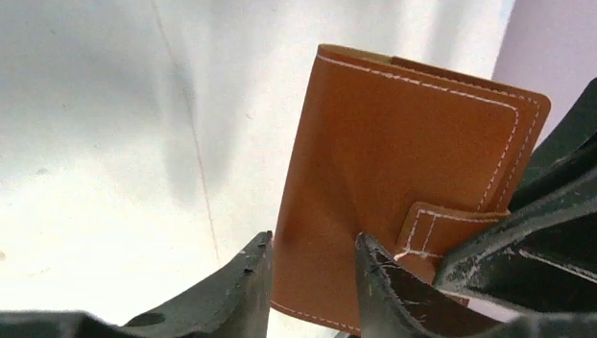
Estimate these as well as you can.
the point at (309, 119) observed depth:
13.5 centimetres
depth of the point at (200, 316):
7.5 centimetres
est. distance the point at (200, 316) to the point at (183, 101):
8.5 centimetres
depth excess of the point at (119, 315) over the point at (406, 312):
7.7 centimetres
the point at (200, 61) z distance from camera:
14.0 centimetres
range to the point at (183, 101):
14.1 centimetres
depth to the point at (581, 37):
46.1 centimetres
